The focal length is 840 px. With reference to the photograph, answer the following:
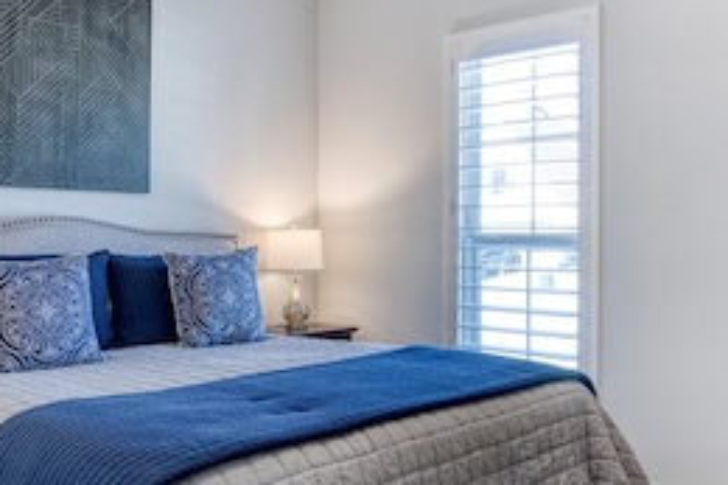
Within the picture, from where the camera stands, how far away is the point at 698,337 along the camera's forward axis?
3750 mm

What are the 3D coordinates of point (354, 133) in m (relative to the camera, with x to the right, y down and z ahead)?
(-0.08, -0.66, 5.06)

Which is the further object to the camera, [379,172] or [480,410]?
[379,172]

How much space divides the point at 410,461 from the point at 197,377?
2.96ft

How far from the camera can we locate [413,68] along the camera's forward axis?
4763mm

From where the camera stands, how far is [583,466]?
291cm

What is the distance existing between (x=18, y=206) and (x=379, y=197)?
205cm

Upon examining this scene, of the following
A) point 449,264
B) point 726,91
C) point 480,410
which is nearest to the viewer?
point 480,410

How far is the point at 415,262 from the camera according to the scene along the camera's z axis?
187 inches

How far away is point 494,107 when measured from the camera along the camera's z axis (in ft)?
14.3

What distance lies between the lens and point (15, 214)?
148 inches

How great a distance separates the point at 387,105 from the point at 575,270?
4.96ft

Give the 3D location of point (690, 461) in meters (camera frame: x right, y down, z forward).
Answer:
(1.40, 0.95, 3.79)

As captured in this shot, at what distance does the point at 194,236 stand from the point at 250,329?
830 mm

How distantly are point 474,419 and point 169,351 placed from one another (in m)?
1.46

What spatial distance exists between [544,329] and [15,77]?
2.76 m

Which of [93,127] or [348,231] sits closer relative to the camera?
[93,127]

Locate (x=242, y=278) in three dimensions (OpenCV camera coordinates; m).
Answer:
(-0.58, 0.17, 3.90)

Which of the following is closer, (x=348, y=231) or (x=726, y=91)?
(x=726, y=91)

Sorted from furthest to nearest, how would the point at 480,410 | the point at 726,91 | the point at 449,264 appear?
the point at 449,264 > the point at 726,91 > the point at 480,410

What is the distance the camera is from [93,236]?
13.0 feet

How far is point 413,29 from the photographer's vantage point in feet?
15.6

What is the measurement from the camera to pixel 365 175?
197 inches
